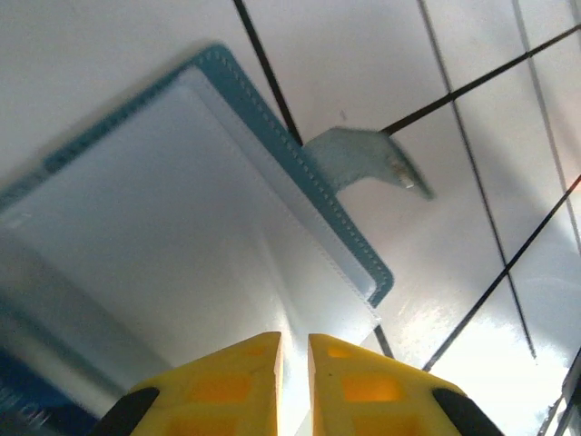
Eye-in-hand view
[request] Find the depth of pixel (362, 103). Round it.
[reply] ~14 cm
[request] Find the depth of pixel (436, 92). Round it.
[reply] ~17 cm
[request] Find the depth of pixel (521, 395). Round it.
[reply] ~20 cm
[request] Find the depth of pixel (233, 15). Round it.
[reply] ~11 cm
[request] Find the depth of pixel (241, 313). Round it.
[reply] ~10 cm
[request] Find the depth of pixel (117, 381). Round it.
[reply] ~8 cm
